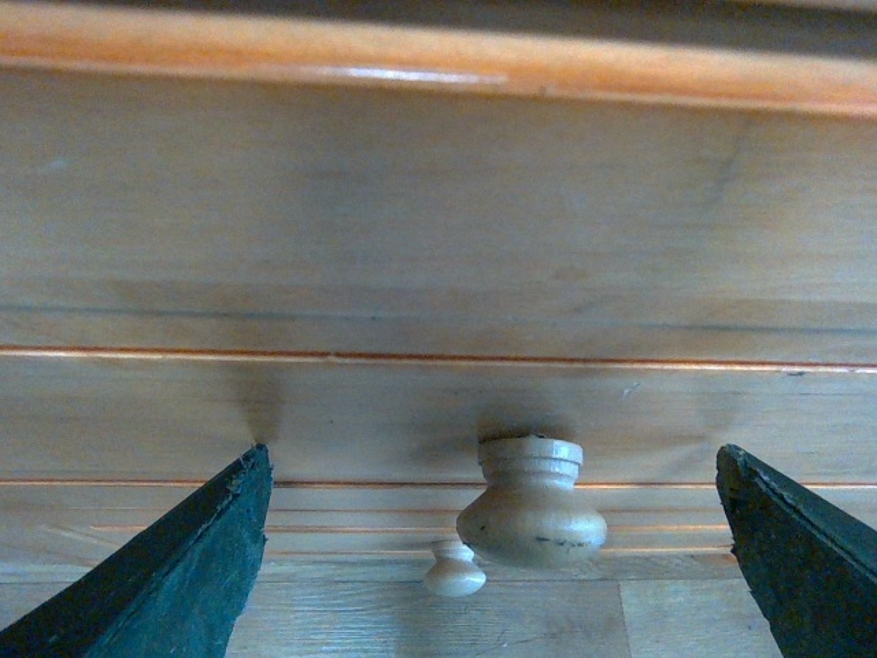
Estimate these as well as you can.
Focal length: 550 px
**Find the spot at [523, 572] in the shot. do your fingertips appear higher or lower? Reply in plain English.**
In the shot, the fingertips appear higher than the spot at [523, 572].

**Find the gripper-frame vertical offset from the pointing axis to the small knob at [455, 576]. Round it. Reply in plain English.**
For the arm to point straight at the small knob at [455, 576], its up/down shift in gripper coordinates is 0.12 m down.

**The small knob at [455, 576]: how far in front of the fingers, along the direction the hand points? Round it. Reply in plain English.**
Counting only the direction the gripper points, the small knob at [455, 576] is ahead of the jaw tips by 0.06 m.

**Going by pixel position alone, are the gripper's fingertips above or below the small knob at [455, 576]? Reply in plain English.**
The gripper's fingertips appear above the small knob at [455, 576] in the photo.

